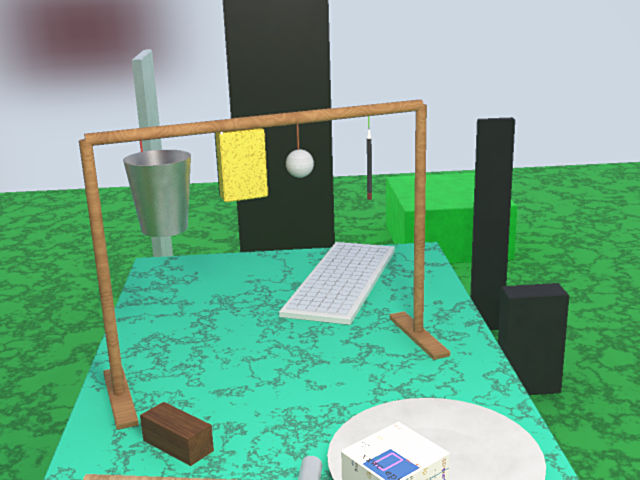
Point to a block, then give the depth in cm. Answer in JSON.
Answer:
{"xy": [177, 433], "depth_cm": 100.0}

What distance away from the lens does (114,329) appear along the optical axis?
111.1 centimetres

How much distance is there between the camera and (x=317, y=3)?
274.1 centimetres

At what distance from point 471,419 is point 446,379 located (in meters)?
0.126

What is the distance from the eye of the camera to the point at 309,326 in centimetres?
136.3

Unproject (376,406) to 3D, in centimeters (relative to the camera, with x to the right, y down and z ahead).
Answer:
(7.8, 22.9, 109.0)

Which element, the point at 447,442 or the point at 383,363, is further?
the point at 383,363

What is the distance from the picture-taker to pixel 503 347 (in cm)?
274.3

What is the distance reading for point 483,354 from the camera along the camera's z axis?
1.251 metres

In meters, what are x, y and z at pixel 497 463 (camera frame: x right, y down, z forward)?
(0.220, 0.277, 0.980)

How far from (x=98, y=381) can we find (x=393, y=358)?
1.499 feet

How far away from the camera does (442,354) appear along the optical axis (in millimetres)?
1238

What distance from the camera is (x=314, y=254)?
168.5 centimetres

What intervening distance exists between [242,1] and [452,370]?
1.886 m

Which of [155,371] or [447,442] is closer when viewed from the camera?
[447,442]

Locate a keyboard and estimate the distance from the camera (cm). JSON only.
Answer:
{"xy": [338, 284], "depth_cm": 148.7}

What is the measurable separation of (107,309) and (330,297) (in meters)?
0.459

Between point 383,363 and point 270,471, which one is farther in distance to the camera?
point 383,363

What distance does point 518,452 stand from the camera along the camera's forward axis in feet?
3.241
